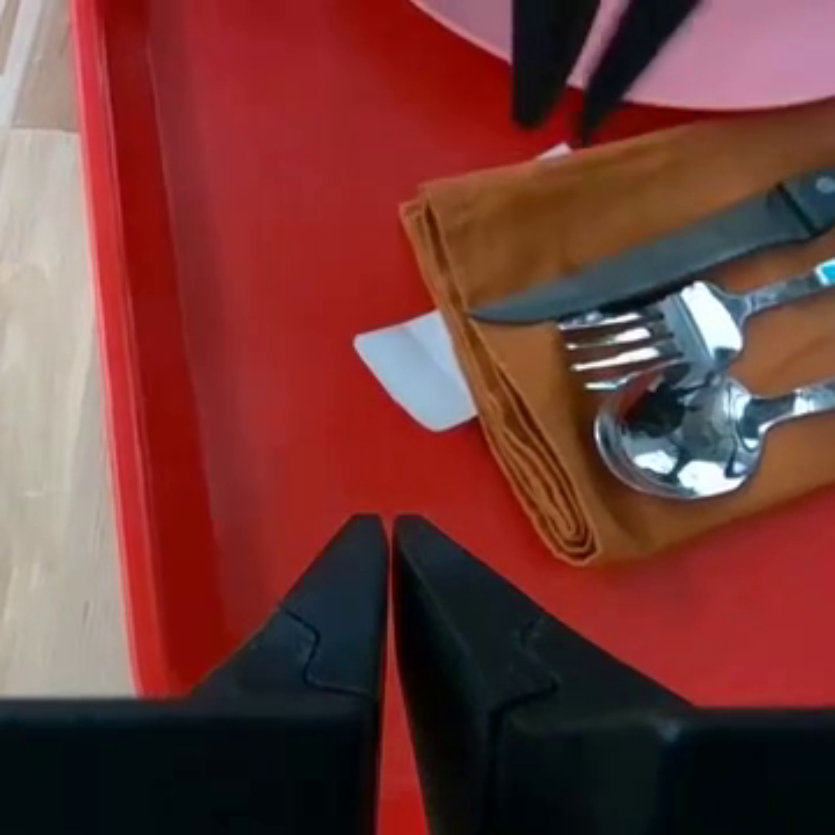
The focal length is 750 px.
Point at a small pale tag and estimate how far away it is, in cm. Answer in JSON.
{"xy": [418, 369], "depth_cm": 22.4}
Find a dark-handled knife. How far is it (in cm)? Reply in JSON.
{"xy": [741, 228], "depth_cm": 23.2}
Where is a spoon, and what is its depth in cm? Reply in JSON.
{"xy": [699, 437], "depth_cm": 21.1}
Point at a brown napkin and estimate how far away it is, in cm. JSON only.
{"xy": [657, 523], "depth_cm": 20.7}
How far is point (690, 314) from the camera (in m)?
0.224
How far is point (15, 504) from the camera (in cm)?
21.4
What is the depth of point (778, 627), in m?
0.209
